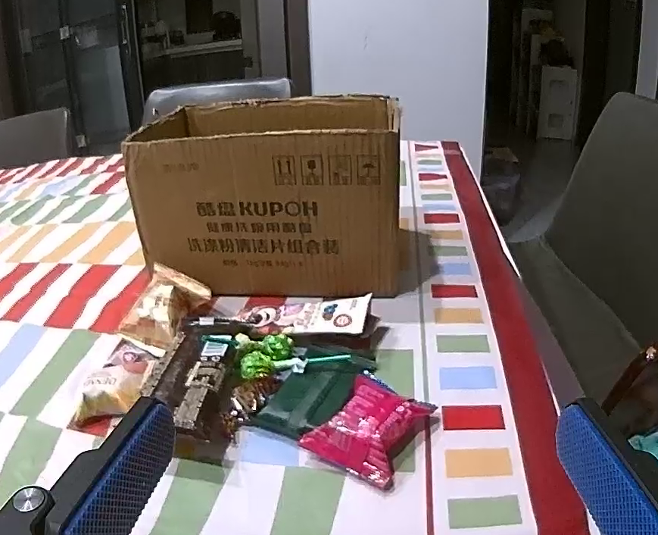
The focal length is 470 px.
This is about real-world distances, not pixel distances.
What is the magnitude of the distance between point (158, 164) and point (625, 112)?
0.77m

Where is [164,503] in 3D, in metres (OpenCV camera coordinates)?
(-0.100, 0.140, 0.241)

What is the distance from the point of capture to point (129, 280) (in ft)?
1.51

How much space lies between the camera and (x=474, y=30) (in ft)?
4.36

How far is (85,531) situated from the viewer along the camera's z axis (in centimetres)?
6.4

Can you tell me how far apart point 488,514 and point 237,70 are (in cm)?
367.7

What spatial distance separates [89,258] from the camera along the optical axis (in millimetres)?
510

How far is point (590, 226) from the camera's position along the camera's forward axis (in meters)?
0.78

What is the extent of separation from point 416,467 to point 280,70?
1621 mm

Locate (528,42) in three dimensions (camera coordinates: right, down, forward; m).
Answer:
(1.629, -1.878, 3.310)

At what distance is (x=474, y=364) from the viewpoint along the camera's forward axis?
32.6cm

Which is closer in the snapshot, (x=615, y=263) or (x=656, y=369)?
(x=656, y=369)

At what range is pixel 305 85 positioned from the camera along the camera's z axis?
4.972 feet

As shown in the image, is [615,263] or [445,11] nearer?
[615,263]

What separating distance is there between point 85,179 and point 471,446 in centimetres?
79.7

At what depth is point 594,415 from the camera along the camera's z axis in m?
0.09

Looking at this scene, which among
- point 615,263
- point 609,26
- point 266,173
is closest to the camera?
point 266,173

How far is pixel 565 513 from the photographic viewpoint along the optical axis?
21.1 centimetres

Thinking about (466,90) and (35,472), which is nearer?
(35,472)

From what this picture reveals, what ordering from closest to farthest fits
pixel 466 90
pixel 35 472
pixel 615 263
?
pixel 35 472, pixel 615 263, pixel 466 90

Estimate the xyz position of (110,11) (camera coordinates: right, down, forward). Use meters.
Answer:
(-0.908, -1.021, 1.537)

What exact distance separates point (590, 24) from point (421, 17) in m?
2.33

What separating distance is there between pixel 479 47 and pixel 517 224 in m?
0.99
